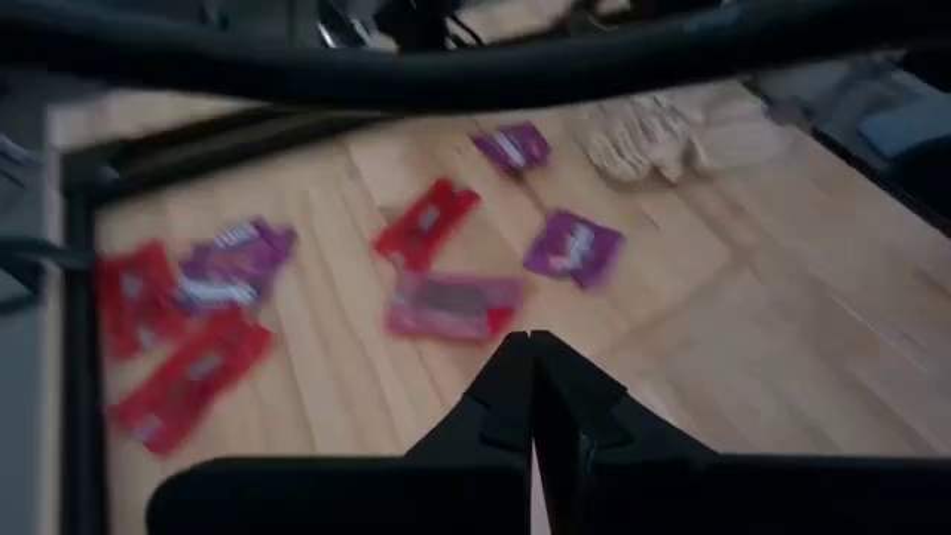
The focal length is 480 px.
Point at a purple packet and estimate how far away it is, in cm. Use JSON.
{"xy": [572, 251], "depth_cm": 43.2}
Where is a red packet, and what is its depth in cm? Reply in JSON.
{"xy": [407, 242], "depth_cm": 43.4}
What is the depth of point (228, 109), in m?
0.524
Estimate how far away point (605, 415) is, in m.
0.068
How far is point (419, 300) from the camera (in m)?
0.402
